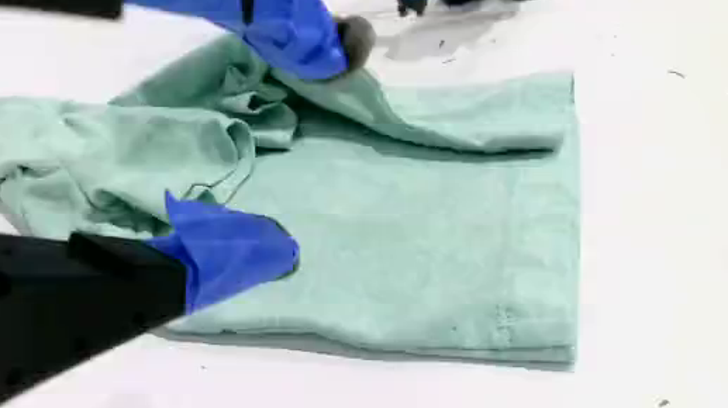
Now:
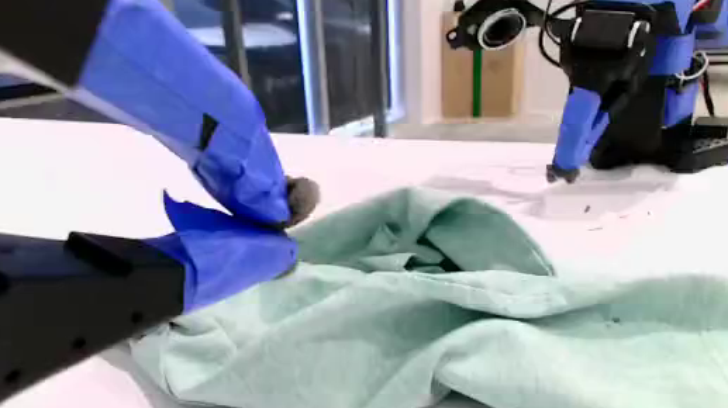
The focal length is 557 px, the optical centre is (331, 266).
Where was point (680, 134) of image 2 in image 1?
out of view
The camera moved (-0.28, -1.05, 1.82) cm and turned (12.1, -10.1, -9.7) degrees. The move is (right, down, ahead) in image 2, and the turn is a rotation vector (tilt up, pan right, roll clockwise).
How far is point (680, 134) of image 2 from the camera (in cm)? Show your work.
Same point in image 1: out of view, so can't triangulate
Depth ~ 29.7 cm
